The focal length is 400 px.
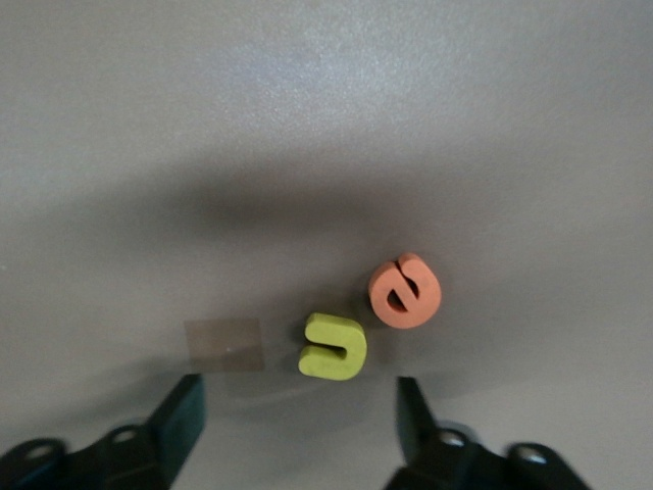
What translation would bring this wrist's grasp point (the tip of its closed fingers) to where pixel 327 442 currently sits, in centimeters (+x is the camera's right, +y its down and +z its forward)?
(1.0, 2.4, 0.5)

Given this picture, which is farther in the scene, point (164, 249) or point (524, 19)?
point (164, 249)

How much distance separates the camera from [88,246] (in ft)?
0.48

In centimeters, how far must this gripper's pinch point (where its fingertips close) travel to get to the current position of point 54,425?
10.9

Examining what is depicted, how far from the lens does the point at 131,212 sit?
0.474 ft

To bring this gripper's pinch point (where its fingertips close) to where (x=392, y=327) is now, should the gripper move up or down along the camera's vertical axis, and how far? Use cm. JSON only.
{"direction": "up", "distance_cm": 3.0}

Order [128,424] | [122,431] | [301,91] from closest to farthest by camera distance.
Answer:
[122,431] → [301,91] → [128,424]

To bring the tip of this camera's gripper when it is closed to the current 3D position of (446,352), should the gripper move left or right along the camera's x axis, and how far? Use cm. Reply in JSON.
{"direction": "right", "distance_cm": 5.8}

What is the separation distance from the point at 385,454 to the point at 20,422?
0.16 metres

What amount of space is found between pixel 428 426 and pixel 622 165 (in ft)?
0.37

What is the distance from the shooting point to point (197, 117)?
0.445 ft

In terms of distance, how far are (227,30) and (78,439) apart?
6.97 inches

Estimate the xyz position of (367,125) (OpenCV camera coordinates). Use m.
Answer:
(0.013, -0.042, 0.136)

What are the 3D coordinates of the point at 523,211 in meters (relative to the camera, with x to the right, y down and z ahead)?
(0.071, -0.013, 0.143)

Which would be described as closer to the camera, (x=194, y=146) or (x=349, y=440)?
(x=194, y=146)

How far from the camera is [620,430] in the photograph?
0.17 m

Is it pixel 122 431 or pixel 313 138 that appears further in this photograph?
pixel 313 138

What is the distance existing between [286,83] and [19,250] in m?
0.12

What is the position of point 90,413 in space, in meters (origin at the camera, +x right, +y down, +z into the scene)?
(-0.102, 0.071, 0.166)

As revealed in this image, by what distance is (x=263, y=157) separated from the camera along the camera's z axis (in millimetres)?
139

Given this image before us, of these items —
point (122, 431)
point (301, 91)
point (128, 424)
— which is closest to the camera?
point (122, 431)

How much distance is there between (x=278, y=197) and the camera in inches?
5.61

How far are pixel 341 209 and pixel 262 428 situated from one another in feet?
0.33

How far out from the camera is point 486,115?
0.14 meters

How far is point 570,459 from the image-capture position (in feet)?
0.56

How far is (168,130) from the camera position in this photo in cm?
13.7

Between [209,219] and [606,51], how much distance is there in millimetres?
147
